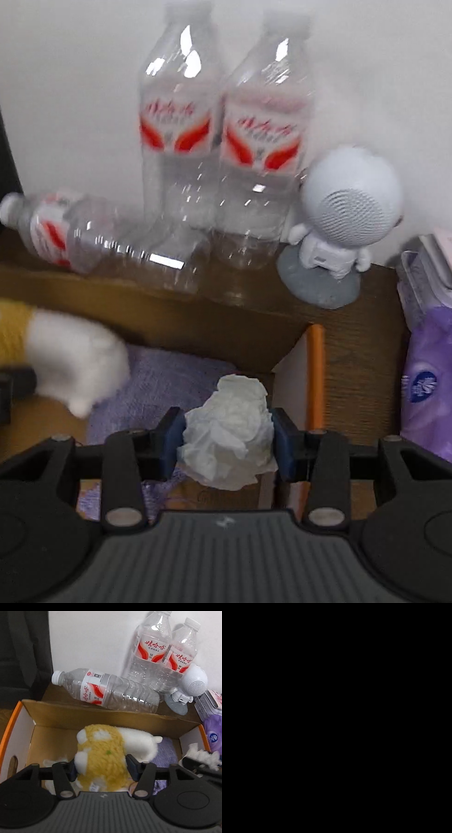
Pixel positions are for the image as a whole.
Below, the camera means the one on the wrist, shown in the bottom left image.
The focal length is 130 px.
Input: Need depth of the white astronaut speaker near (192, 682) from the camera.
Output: approximately 9.4 in
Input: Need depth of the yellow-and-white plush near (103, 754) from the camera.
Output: approximately 4.5 in
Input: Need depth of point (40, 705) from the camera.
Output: approximately 6.5 in
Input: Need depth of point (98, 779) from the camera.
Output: approximately 4.1 in
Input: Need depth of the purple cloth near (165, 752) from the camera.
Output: approximately 7.5 in
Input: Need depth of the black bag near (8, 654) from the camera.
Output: approximately 4.8 in
